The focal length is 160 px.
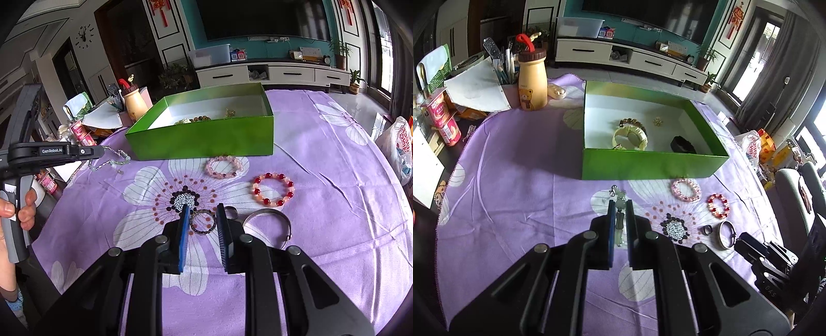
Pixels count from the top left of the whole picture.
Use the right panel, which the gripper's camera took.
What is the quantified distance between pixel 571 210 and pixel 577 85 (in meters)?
0.375

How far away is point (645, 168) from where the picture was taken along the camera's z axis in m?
0.241

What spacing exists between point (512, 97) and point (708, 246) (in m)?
0.509

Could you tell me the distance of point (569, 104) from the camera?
1.169 feet

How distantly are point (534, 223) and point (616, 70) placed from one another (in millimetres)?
1911

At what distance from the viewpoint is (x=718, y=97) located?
2314 mm

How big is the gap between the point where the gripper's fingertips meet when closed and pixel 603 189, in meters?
0.114

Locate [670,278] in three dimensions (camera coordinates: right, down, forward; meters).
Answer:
(0.018, 0.040, 0.043)

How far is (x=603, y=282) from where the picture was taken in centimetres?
15.7

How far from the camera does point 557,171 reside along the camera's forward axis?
0.240 m

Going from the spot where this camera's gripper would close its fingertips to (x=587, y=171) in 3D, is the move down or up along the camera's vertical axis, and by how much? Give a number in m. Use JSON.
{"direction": "up", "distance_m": 0.023}

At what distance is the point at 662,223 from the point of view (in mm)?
229

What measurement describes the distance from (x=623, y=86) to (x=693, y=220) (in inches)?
12.19

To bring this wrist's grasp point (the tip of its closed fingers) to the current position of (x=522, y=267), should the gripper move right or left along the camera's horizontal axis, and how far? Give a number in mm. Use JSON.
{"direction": "left", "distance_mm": 39}

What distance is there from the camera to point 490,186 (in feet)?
0.617

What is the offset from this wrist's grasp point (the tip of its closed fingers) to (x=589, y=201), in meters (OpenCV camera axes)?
(-0.044, 0.021, 0.092)

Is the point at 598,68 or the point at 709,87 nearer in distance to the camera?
the point at 598,68

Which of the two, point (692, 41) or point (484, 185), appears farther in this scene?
point (692, 41)

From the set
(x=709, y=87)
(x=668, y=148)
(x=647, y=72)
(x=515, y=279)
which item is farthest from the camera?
(x=709, y=87)

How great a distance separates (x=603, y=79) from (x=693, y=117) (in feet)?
4.519

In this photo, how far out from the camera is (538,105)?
0.315 m

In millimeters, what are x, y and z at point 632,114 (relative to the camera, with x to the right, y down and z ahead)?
(32, -123, 382)

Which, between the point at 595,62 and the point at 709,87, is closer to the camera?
the point at 595,62

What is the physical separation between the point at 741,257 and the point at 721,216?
0.106 m

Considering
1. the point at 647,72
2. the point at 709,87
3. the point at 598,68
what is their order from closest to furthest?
the point at 598,68, the point at 647,72, the point at 709,87

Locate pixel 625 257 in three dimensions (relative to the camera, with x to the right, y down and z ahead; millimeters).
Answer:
(8, 124, 186)

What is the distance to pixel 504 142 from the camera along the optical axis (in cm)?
24.3
